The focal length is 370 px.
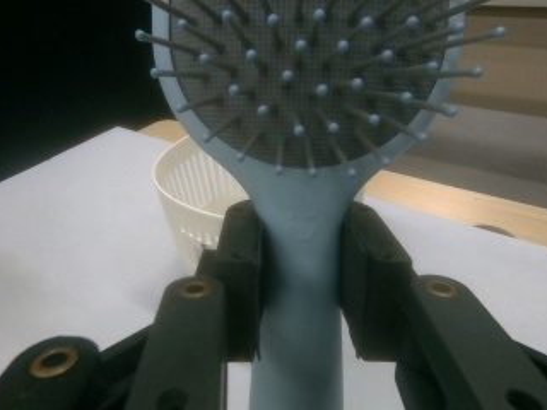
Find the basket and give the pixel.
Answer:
(188, 200)

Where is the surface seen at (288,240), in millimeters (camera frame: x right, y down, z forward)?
(3, 8, 89)

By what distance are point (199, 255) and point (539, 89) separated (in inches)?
61.20

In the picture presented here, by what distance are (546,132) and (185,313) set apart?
250.6 cm

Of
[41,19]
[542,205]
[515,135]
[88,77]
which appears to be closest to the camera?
[41,19]

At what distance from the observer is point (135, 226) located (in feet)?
1.29

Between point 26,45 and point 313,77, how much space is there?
115.7 cm

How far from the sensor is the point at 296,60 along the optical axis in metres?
0.08

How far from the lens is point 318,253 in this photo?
0.09 m

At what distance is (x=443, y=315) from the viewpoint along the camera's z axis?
0.204 feet

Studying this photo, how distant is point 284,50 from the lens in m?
0.08

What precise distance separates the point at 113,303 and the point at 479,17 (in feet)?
5.08

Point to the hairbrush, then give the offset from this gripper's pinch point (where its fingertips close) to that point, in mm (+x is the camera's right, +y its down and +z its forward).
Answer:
(305, 257), offset (1, 6, -23)

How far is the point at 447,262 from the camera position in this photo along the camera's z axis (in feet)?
1.08

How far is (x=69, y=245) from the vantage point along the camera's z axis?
1.222ft

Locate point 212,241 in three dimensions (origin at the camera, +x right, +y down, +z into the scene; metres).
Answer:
(-0.041, 0.025, 0.248)

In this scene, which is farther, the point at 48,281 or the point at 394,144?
the point at 48,281

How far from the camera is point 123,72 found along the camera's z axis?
1.32 meters

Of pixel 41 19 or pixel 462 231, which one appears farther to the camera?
pixel 41 19
